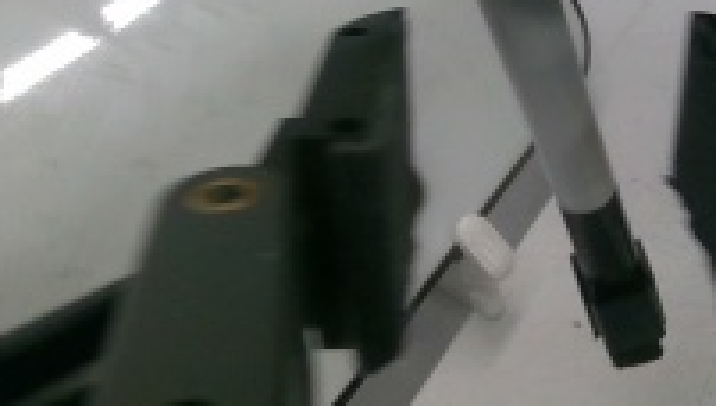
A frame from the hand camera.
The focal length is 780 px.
Prompt: What's the distance to point (201, 94) from the camera position? Tell me briefly.
Response: Depth: 8.0 inches.

Prompt: What's the distance to point (696, 365) from the camera position? Tell me briefly.
Response: Depth: 9.5 inches.

Prompt: What's the distance to point (493, 219) from the camera position? Tell me briefly.
Response: Depth: 11.0 inches.

Prompt: What's the distance to point (432, 393) from the camera position? Tell me briefly.
Response: Depth: 9.4 inches.

Prompt: What's the distance to point (26, 40) from the camera position? Tell me briefly.
Response: Depth: 7.3 inches.

Prompt: What's the distance to point (87, 332) from the camera position? Tell me briefly.
Response: Depth: 3.3 inches.

Prompt: How far from the camera would you say point (379, 87) is? Tell me briefly.
Response: Its depth is about 3.9 inches.

Prompt: How far do you reckon point (432, 393) is from point (696, 365)? Tell me briefly.
Response: About 3.4 inches, straight-line.

